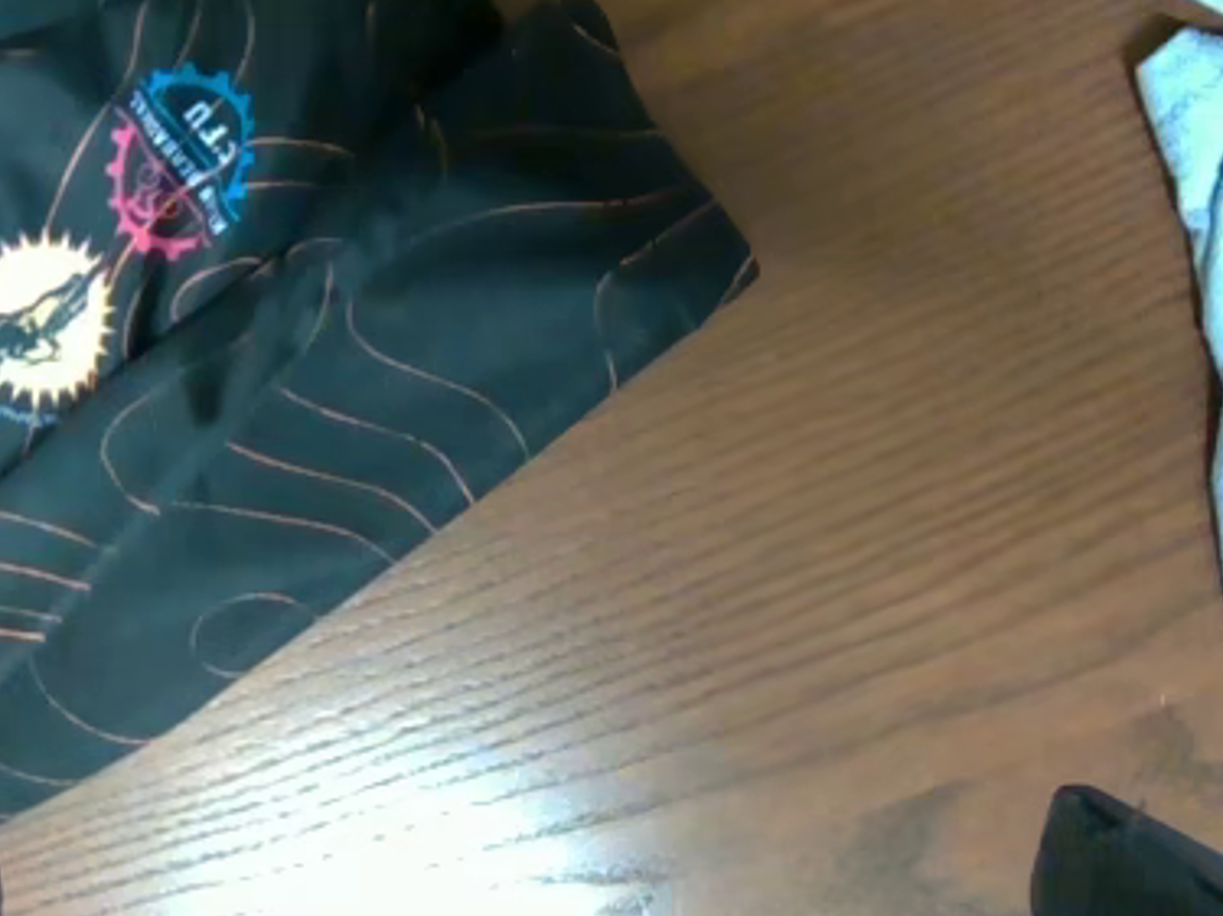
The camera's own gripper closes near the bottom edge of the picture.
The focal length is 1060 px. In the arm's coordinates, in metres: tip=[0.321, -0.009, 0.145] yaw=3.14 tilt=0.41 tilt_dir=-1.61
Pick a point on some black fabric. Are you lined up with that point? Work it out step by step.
Black fabric: at (70, 337)
Going straight down, the gripper lands at: (497, 630)
Gap right in the image ~ -0.099 m
Gap up in the image ~ 0.069 m
Image right, in the arm's axes = (cos(yaw), sin(yaw)) = (cos(3.14), sin(3.14)) = (-1.000, 0.002)
Image up, in the arm's axes = (-sin(yaw), cos(yaw)) = (-0.002, -1.000)
Move = gap right * image right + gap up * image up = -0.099 * (-1.000, 0.002) + 0.069 * (-0.002, -1.000) = (0.099, -0.069) m
Target = tip + move = (0.321, -0.009) + (0.099, -0.069) = (0.420, -0.078) m
Distance to move = sqrt(0.099**2 + (-0.069)**2) = 0.121 m
Lined up (within 0.02 m)? 0.121 >= 0.02, so no
